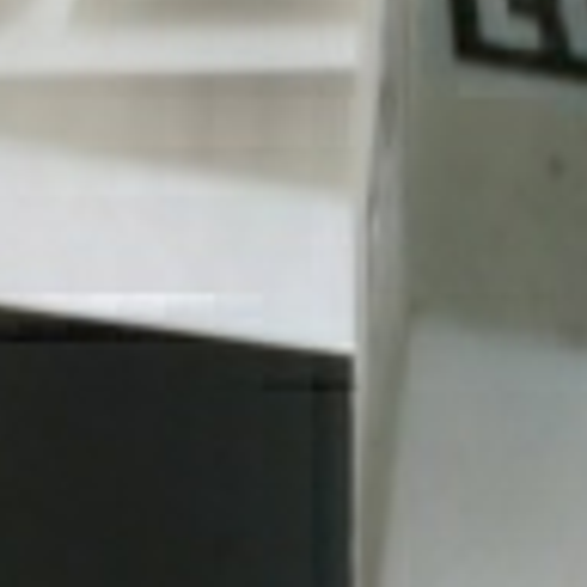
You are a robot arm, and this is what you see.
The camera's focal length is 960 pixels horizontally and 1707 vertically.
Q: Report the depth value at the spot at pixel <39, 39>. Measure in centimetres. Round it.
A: roughly 14 centimetres
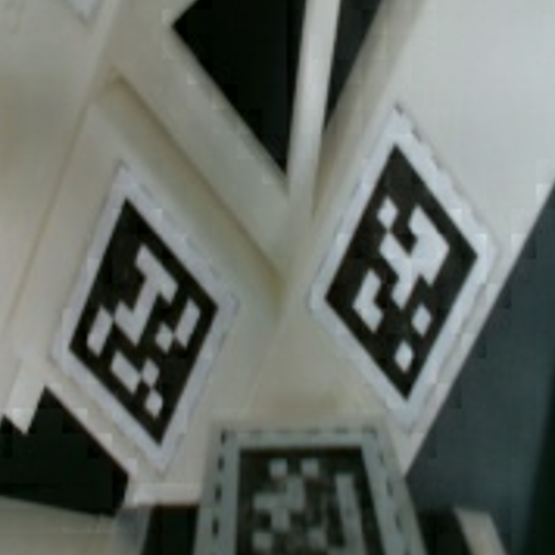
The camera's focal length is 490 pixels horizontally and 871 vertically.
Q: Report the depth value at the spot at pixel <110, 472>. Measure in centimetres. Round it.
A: roughly 20 centimetres
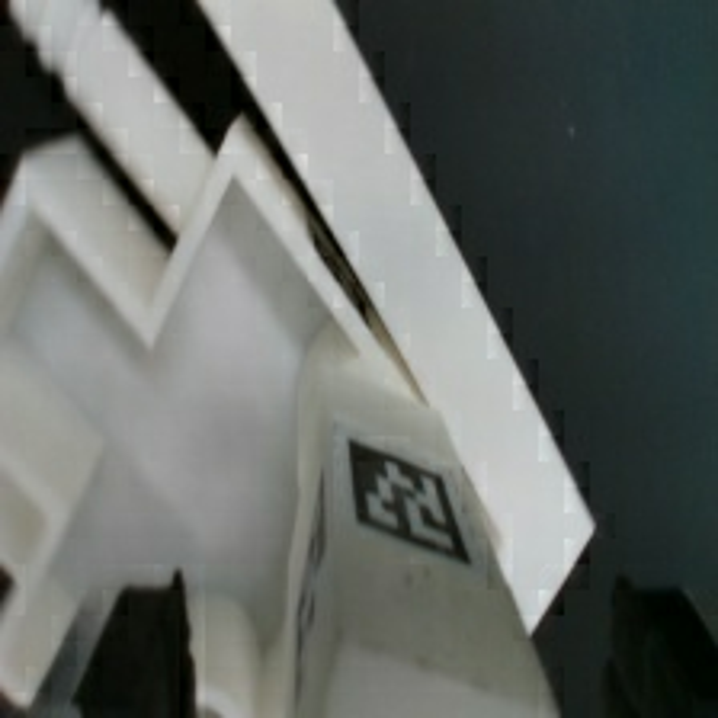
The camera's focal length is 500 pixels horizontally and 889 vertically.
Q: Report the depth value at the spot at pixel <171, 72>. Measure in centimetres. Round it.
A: roughly 13 centimetres
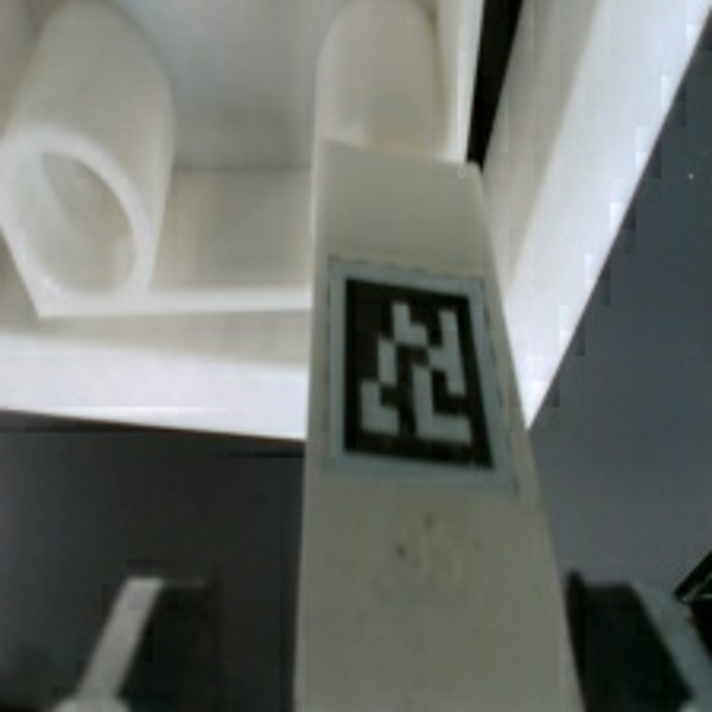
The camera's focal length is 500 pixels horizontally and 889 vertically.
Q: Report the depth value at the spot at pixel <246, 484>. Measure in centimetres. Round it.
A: roughly 22 centimetres
